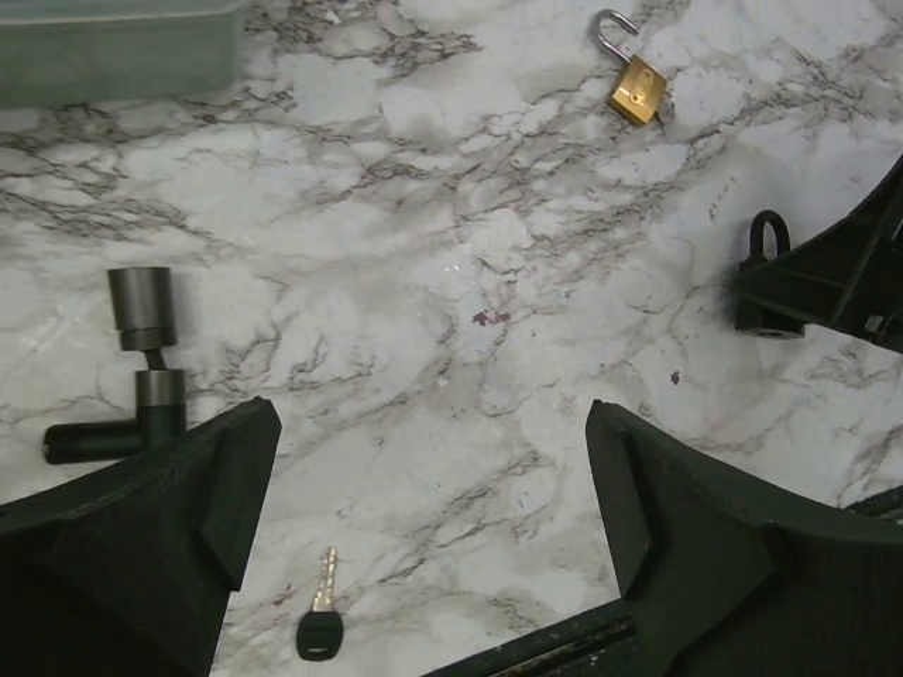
measured fingertip distance to the brass padlock at (638,95) - 31.6cm.
the key at (320,628) fingertip range - 23.5cm.
